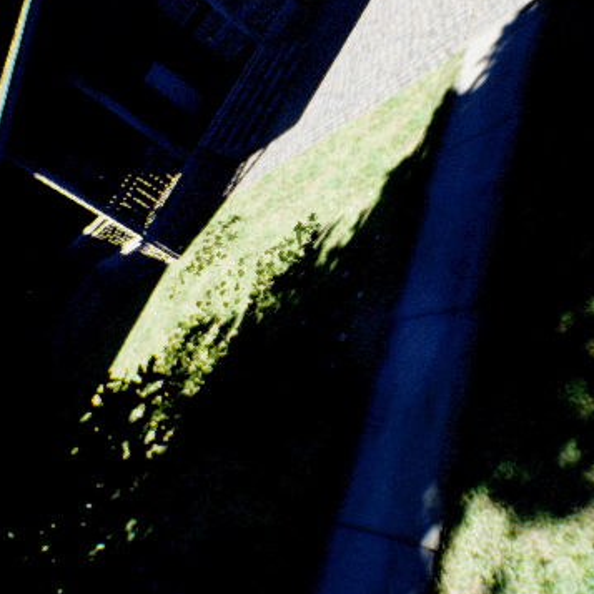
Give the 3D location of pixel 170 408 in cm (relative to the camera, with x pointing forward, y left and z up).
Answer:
(870, 190, -163)

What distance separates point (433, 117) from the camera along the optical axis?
6.54 metres

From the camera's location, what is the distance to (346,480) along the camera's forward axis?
4.60m

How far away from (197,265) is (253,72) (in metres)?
7.22

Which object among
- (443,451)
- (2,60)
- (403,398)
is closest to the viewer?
(443,451)

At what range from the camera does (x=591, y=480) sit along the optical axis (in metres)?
2.97

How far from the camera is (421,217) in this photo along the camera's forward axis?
5613 millimetres

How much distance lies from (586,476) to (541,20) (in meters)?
5.09

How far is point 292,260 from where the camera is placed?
8.09 meters

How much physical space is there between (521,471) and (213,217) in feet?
36.4

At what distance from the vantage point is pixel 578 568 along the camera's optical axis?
2.84 m

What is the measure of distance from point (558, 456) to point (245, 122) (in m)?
13.3

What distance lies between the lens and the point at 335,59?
12323 mm

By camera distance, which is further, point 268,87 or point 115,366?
point 268,87

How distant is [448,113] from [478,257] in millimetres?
2579

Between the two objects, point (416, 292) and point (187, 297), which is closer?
point (416, 292)

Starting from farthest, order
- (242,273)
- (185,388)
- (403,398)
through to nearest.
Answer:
(242,273), (185,388), (403,398)

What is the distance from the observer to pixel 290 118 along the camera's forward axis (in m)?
12.6

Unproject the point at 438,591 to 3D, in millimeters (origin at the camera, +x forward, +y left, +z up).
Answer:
(3450, -873, -1750)

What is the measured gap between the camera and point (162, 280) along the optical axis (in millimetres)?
14065

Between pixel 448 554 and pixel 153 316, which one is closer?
pixel 448 554

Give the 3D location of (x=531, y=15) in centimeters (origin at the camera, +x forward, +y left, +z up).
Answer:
(582, -284, 341)

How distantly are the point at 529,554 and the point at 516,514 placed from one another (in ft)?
0.72
